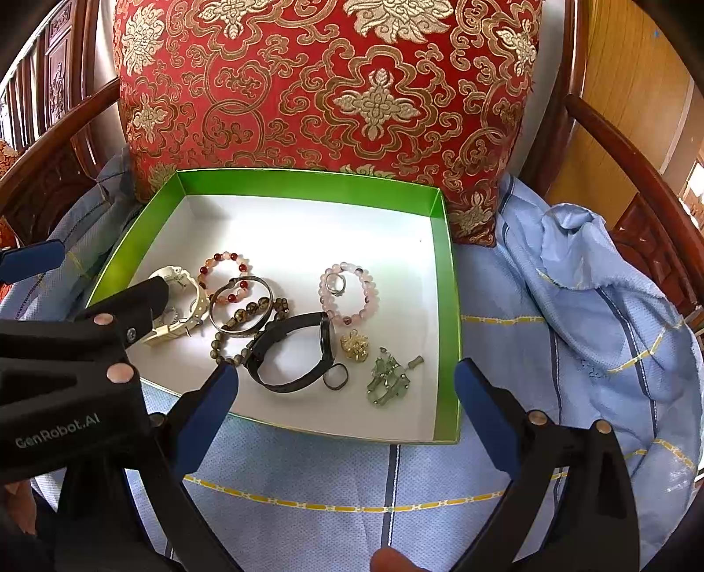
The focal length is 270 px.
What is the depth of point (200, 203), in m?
0.27
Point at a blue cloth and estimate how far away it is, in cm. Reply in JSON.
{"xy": [563, 324], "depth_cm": 18.8}
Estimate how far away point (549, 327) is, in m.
0.21
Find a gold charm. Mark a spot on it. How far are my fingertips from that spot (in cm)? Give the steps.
Where the fingertips would meet: pixel (350, 361), depth: about 12.9 cm
Gold charm: pixel (355, 344), depth: about 20.9 cm
Ahead = object depth - fingertip depth = 20.9 - 12.9 = 8.0 cm
Right of the fingertips: about 0.5 cm
Down from the fingertips: about 0.9 cm
Total distance = sqrt(ahead^2 + right^2 + down^2) = sqrt(8.0^2 + 0.5^2 + 0.9^2) = 8.1 cm
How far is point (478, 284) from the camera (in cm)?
25.8
